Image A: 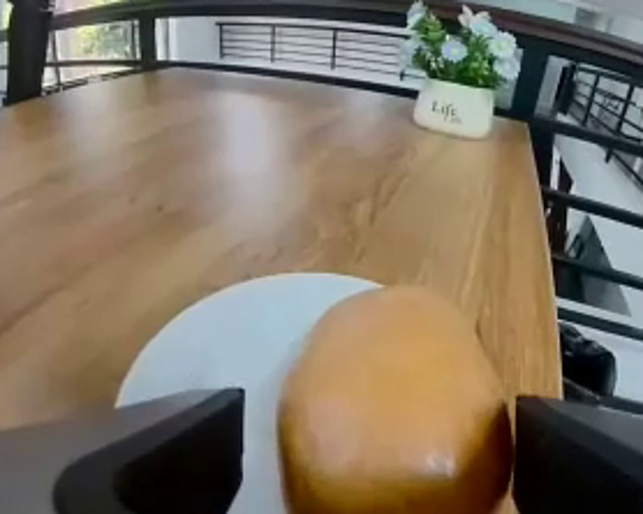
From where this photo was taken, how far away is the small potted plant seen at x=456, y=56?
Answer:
~39.2 centimetres
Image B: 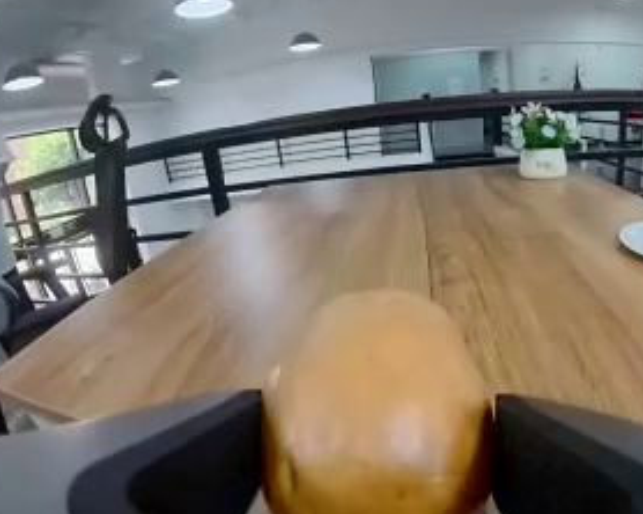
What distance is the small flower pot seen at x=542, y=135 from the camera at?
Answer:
~69.7 centimetres
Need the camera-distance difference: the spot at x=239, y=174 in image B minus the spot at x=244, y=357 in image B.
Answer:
~680.6 centimetres
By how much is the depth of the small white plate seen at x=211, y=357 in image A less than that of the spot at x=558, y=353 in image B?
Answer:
10.5 centimetres
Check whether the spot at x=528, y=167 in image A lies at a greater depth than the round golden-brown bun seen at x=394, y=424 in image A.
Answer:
Yes
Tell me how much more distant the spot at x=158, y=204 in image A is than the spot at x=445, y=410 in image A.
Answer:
~20.5 centimetres
